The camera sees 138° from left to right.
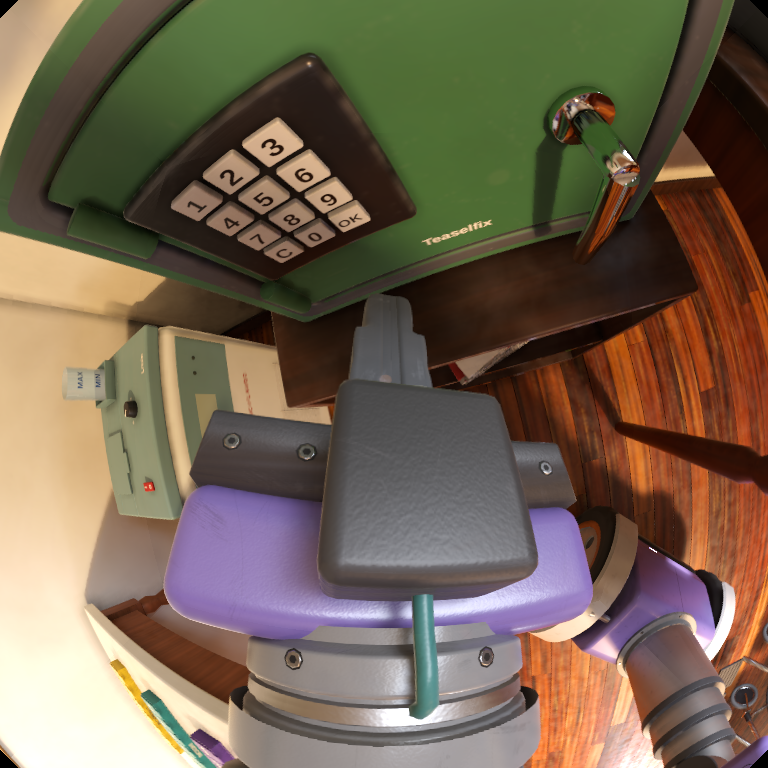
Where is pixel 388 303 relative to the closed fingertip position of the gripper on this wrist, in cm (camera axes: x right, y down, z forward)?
(0.2, -0.4, -1.6)

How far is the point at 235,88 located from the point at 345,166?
6.0cm

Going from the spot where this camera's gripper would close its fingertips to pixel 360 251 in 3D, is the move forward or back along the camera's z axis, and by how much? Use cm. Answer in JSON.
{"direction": "forward", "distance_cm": 5.8}

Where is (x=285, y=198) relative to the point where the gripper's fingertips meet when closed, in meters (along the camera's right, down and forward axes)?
(-0.045, -0.053, -0.031)

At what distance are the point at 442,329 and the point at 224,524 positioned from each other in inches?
9.75

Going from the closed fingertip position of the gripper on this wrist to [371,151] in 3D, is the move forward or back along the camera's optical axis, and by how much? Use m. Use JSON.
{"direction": "back", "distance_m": 0.043}

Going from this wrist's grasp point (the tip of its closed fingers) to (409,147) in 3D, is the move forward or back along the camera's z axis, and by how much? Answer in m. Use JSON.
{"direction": "back", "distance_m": 0.032}

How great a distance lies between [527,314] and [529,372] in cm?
62.3

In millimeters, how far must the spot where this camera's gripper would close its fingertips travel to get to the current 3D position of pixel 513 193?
125

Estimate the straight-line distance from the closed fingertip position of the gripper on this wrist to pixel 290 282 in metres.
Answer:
0.12

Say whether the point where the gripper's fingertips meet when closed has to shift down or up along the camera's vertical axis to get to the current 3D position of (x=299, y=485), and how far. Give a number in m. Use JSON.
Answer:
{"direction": "down", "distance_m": 0.053}

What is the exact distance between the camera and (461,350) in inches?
10.52

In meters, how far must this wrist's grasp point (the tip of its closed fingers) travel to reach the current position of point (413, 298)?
0.14

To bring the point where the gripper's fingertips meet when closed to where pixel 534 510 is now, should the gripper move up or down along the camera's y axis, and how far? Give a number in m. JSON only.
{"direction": "down", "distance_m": 0.062}

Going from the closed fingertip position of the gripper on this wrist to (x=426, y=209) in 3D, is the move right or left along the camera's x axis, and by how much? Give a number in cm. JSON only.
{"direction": "right", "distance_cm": 2.6}

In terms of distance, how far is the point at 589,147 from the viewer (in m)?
0.10

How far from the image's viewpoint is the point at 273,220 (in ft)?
0.45

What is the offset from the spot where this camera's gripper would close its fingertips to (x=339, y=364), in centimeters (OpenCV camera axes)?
(-4.4, 1.3, 15.4)

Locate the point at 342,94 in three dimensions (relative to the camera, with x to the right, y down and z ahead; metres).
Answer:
(-0.015, -0.103, 0.080)

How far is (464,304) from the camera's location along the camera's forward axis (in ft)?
0.88
